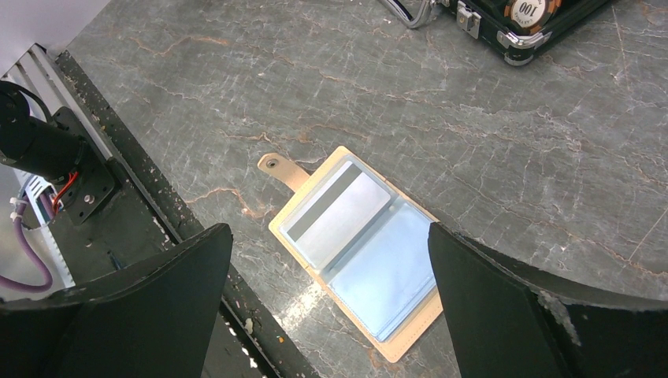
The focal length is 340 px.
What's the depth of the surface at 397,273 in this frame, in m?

It's about 0.258 metres away.

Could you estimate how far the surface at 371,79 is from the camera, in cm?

Its depth is about 33.7 centimetres.

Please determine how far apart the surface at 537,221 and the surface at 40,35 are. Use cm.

Straight line: 78.6 centimetres.

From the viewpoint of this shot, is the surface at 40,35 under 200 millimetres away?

No

